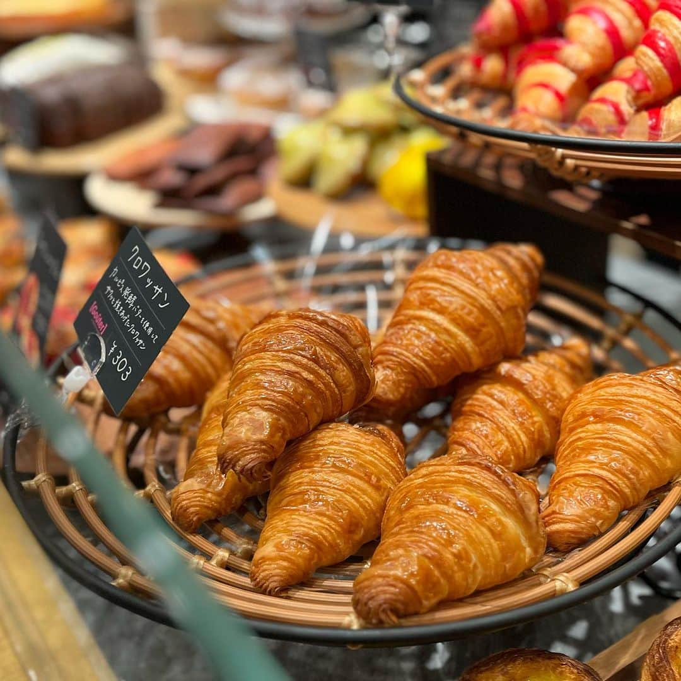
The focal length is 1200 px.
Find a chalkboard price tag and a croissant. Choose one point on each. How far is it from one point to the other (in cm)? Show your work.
Chalkboard price tag: pixel (128, 318), depth ≈ 80.6 cm
Croissant: pixel (450, 536), depth ≈ 70.1 cm
Difference in the image plane ≈ 24.3 cm
Depth difference = 80.6 - 70.1 = 10.5 cm
Distance = sqrt(difference in the image plane^2 + depth difference^2) = sqrt(24.3^2 + 10.5^2) = 26.5 cm
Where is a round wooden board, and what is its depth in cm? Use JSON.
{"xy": [152, 215], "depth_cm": 156.5}
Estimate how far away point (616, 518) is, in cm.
75.6
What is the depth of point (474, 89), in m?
1.093
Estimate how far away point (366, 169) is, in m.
1.547
